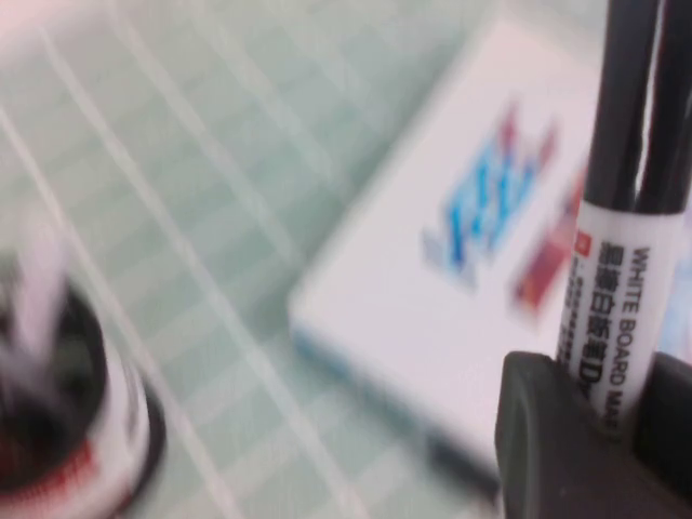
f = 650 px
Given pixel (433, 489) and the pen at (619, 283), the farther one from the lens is pixel (433, 489).
